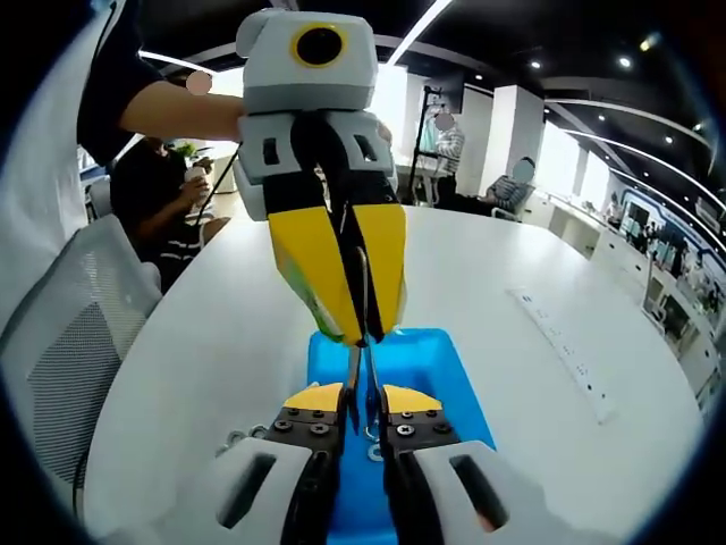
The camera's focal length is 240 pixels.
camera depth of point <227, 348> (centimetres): 22.3
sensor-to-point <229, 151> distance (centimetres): 308.3
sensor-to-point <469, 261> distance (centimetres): 45.0
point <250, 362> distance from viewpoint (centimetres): 21.4
